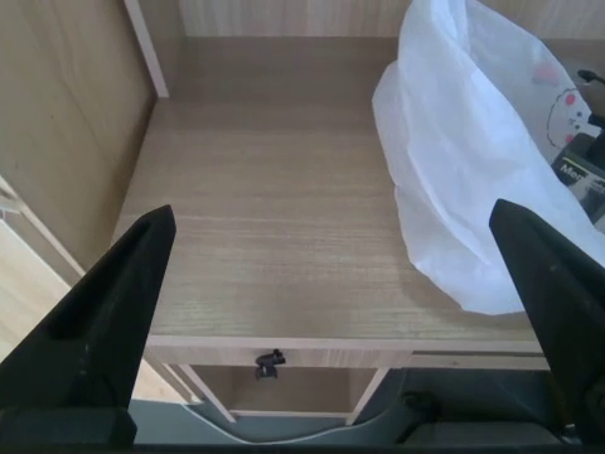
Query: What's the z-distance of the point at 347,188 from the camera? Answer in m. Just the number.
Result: 0.466
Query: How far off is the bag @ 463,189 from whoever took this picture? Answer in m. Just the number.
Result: 0.363
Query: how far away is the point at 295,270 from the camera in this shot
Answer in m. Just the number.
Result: 0.405
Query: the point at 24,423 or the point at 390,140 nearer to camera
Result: point at 24,423
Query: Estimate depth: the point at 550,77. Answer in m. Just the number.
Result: 0.465
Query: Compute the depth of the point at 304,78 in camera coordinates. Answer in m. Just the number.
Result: 0.577
